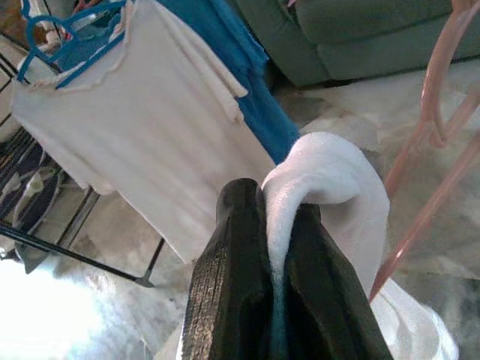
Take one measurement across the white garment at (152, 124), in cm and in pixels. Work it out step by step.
True span ≈ 40.8 cm
Opposite edges: (91, 185), (219, 60)
Apparent span = √((219 − 91)² + (185 − 60)²) = 179 px
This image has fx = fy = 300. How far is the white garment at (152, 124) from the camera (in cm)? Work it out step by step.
Distance = focal length × true span ÷ apparent span = 300 × 40.8 ÷ 179 = 68.4 cm
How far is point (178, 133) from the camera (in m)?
0.710
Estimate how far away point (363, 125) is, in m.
1.005
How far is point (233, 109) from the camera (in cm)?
72.2
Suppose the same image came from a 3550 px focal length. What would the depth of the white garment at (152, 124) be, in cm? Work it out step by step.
Distance = focal length × true span ÷ apparent span = 3550 × 40.8 ÷ 179 = 809.2 cm
